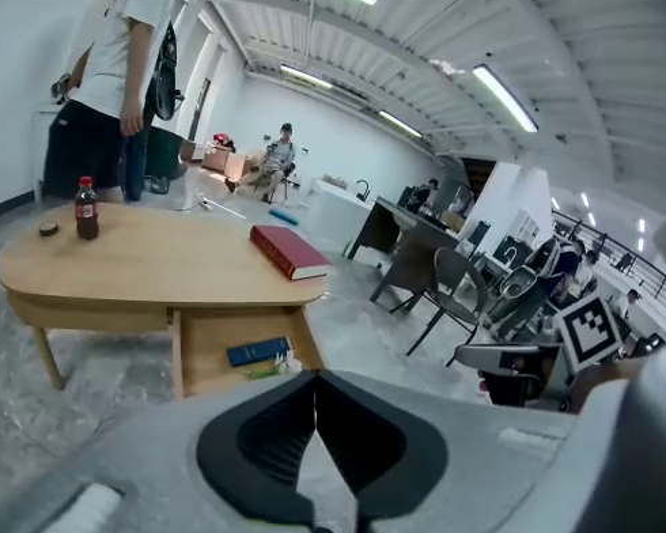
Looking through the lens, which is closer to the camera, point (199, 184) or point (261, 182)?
point (199, 184)

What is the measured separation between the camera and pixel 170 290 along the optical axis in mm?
362

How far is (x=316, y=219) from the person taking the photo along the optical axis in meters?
2.386

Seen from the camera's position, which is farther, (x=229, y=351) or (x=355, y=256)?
(x=355, y=256)

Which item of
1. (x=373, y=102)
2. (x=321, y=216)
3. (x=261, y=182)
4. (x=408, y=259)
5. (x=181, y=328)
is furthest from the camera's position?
(x=373, y=102)

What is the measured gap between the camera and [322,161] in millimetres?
5019

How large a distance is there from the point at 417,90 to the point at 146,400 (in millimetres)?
5015

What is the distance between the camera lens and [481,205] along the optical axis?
3709mm

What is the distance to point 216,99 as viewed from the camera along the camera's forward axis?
3313 millimetres

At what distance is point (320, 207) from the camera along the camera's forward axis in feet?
7.619

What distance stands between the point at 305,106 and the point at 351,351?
5.524 m

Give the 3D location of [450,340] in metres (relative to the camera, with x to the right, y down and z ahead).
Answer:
(1.065, 0.659, 1.673)

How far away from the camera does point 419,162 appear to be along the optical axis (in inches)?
206.96

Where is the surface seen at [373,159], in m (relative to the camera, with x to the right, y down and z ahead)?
(1.091, -2.839, 5.123)

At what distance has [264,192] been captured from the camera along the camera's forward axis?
310.0cm

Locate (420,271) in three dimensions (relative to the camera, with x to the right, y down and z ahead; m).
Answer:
(0.706, 0.037, 1.602)

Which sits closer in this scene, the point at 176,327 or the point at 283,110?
the point at 176,327

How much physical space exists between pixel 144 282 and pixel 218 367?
25.3 cm

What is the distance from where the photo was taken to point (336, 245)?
8.298 ft

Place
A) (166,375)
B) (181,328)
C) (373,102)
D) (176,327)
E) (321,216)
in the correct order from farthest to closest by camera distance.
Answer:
1. (373,102)
2. (321,216)
3. (166,375)
4. (181,328)
5. (176,327)

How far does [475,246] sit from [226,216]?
398.9 cm

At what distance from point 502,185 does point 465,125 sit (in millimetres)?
1366

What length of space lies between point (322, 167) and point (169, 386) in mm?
5480
